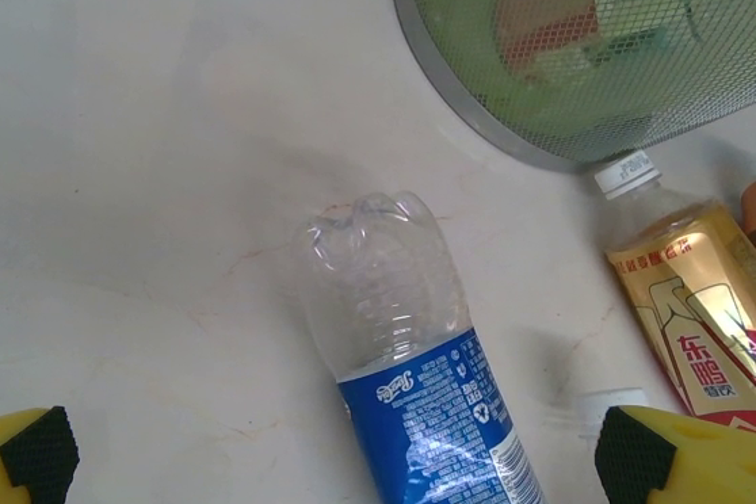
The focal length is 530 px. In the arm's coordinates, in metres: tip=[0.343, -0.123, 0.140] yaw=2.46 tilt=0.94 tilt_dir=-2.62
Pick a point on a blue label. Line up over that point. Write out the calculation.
Blue label: pixel (438, 413)
Spot straight below the gripper: (184, 450)
Gap right in the image ~ 0.076 m
Gap up in the image ~ 0.011 m
Image right, in the arm's axes = (cos(yaw), sin(yaw)) = (cos(2.46), sin(2.46)) = (-0.777, 0.630)
Image up, in the arm's axes = (-sin(yaw), cos(yaw)) = (-0.630, -0.777)
Move = gap right * image right + gap up * image up = 0.076 * (-0.777, 0.630) + 0.011 * (-0.630, -0.777) = (-0.066, 0.039) m
Goal = tip + move = (0.343, -0.123) + (-0.066, 0.039) = (0.277, -0.084) m
Length of the move = sqrt((-0.066)**2 + 0.039**2) = 0.077 m
Lined up to begin with (within 0.02 m)? 0.077 >= 0.02, so no
